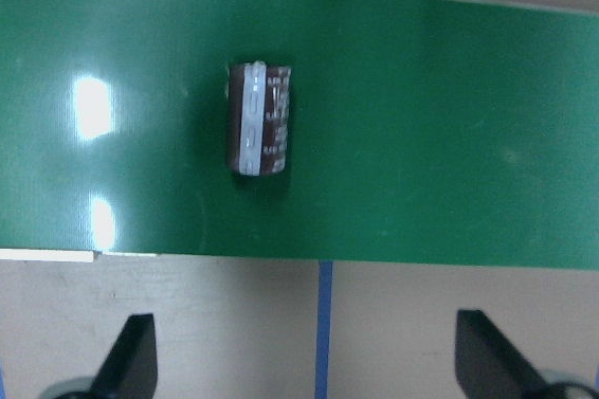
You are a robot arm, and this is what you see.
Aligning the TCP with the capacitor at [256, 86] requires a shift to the left.
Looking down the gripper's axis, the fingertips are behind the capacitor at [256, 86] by 0.09 m.
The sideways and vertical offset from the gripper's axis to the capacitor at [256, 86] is 0.02 m to the left and 0.08 m up.
